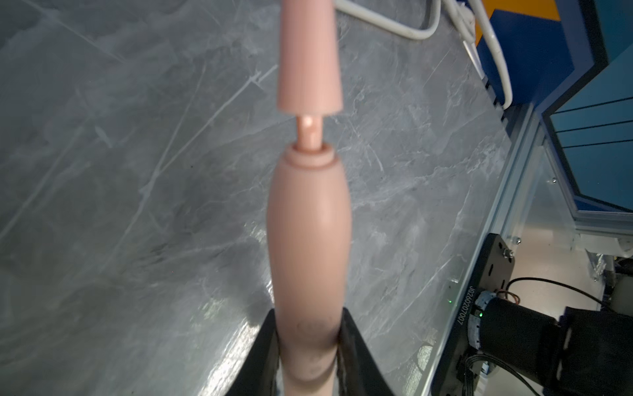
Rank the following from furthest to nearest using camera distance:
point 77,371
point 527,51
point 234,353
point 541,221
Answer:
point 541,221
point 527,51
point 234,353
point 77,371

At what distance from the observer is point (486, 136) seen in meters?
0.289

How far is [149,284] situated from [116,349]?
0.034 metres

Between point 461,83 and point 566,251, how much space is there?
0.429 m

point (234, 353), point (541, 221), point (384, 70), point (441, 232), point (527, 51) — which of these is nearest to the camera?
point (234, 353)

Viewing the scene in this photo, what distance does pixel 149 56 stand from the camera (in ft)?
0.400

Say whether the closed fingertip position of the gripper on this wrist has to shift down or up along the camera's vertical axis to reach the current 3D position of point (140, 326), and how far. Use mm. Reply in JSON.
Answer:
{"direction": "down", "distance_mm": 18}

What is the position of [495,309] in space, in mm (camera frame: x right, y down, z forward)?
(210, 121, 249)

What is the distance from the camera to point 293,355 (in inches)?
2.83

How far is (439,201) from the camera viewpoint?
24.5 centimetres

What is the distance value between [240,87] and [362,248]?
0.151m

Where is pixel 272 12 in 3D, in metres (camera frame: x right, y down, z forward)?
(-0.025, -0.117, 0.153)

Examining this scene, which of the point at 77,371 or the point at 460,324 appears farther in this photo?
the point at 460,324

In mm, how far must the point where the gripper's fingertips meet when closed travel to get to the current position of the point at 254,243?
69

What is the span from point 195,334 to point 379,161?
0.604 feet

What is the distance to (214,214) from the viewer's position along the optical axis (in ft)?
0.455

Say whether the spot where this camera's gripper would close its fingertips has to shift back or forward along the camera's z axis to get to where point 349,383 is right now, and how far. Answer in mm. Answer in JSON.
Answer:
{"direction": "back", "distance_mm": 35}

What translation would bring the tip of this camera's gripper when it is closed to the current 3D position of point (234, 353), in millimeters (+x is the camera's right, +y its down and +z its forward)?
(-49, 48, 51)

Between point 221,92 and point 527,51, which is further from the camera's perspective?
point 527,51

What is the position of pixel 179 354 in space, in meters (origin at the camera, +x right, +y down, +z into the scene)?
(-0.077, 0.089, 0.131)

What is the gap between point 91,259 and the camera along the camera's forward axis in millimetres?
113

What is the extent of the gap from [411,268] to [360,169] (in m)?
0.113

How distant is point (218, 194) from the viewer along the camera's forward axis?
13.9 cm

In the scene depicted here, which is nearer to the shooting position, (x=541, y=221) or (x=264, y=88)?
(x=264, y=88)

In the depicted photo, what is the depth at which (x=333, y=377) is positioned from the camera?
61 mm

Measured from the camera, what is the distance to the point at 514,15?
266 millimetres

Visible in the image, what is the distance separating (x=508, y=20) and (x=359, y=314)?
368 mm
